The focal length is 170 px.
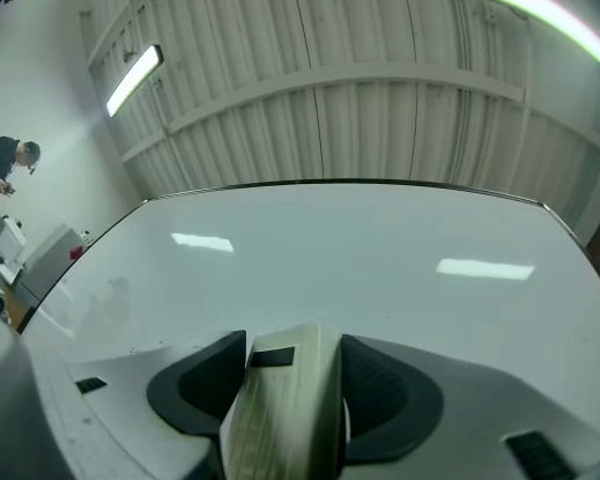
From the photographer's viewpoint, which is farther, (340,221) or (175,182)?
(175,182)

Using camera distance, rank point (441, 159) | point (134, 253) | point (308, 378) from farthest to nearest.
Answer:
point (441, 159)
point (134, 253)
point (308, 378)

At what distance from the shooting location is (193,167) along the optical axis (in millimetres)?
1818

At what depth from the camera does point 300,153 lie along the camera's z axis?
1434mm

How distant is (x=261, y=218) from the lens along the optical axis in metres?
0.213

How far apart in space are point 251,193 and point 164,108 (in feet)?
7.241

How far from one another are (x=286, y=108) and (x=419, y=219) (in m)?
1.484

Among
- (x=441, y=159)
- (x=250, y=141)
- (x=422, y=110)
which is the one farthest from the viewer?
(x=250, y=141)

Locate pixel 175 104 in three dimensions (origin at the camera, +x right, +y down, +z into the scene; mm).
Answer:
(-1294, -1448, 1334)

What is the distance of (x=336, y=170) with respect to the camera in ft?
4.747

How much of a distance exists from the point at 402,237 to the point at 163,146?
2.674 meters

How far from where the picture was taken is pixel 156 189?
2.259 metres

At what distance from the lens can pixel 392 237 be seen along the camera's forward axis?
0.152 metres

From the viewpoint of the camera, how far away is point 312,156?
1.421 metres

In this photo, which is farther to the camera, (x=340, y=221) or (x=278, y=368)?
(x=340, y=221)

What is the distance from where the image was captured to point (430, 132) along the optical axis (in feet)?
3.306

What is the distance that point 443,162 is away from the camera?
3.603 feet

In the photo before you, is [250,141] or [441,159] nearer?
[441,159]

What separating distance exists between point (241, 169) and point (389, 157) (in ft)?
4.546

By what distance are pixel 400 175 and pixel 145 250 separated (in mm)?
1612

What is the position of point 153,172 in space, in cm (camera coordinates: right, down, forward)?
(-218.0, -103.2, 205.6)

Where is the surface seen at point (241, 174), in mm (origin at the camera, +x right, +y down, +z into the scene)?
(-614, -698, 1726)

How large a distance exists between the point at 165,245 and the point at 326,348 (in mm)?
299
